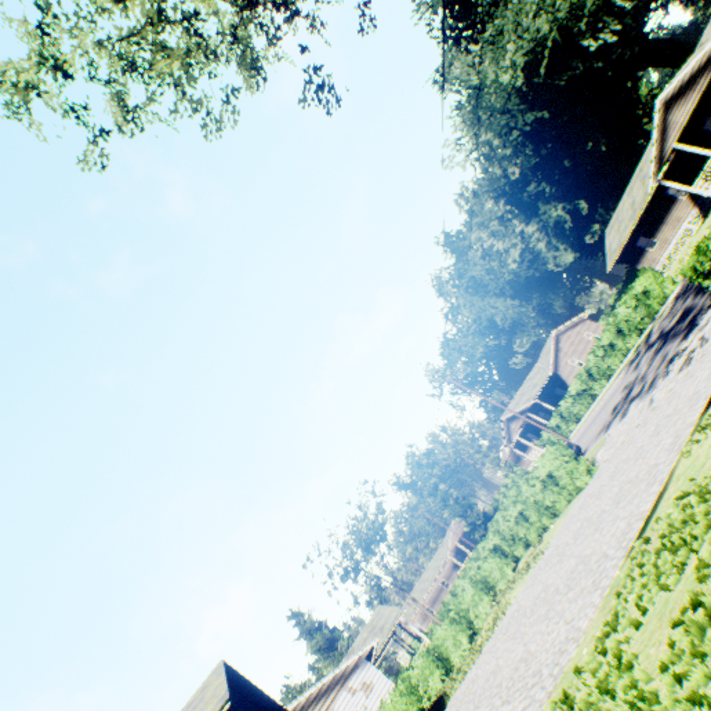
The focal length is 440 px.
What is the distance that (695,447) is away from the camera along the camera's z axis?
782 centimetres

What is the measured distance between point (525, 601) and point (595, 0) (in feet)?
175

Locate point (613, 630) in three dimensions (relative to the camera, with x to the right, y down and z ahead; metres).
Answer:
(2.76, 2.96, 4.61)

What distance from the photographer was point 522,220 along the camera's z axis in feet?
197

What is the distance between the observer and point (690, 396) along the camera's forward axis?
10.7m

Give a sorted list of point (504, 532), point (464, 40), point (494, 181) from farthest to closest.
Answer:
1. point (464, 40)
2. point (494, 181)
3. point (504, 532)

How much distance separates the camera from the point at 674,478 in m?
7.81

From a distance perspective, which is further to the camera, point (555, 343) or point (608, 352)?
point (555, 343)

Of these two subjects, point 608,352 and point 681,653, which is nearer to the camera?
point 681,653

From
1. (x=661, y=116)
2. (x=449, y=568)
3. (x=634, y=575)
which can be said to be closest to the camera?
(x=634, y=575)

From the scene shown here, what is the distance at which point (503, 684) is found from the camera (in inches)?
338

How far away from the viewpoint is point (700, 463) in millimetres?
7132

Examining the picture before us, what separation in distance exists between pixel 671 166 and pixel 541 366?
2329 centimetres

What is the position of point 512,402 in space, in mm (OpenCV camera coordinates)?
(18622, 5890, 52918)

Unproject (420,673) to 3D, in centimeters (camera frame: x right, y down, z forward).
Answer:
(329, 1616, 2127)

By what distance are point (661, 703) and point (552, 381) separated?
52.6 m

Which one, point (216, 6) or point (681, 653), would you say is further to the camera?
point (216, 6)

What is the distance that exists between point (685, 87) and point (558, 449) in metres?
27.3

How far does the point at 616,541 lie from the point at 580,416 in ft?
113

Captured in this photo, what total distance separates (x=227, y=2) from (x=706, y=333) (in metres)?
19.3

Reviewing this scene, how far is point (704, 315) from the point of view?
52.6 feet

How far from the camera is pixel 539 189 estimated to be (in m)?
56.2

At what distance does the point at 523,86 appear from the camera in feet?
159
